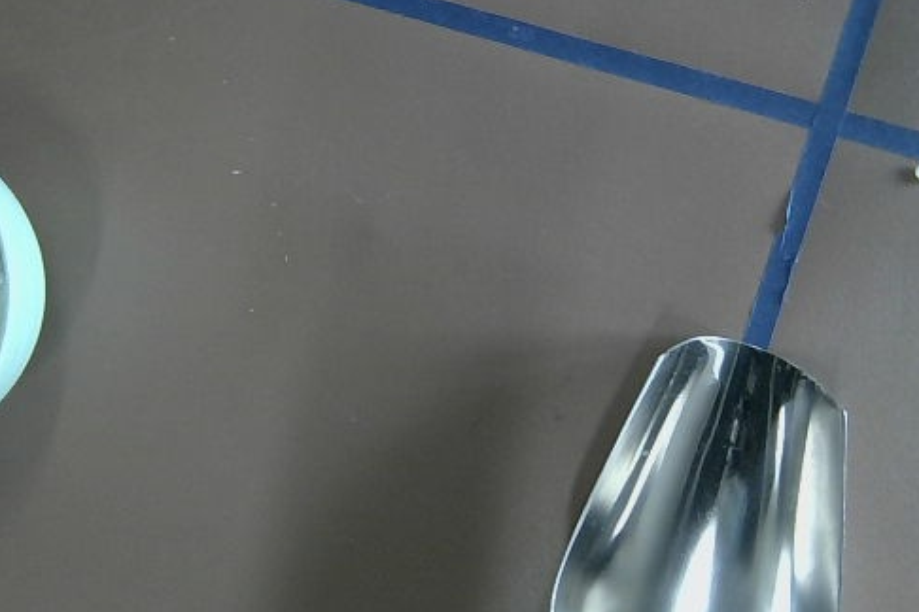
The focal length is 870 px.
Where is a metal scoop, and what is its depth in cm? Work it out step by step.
Pixel: (696, 590)
Opposite edges: (571, 538), (840, 552)
Apparent size = √((840 − 571)² + (552 − 538)²) = 269 px
Actual size ≈ 9.7 cm
Distance from the camera = focal length × actual size ÷ apparent size = 870 × 9.7 ÷ 269 = 31.4 cm
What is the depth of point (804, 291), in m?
0.330
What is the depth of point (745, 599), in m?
0.311
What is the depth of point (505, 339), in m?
0.342
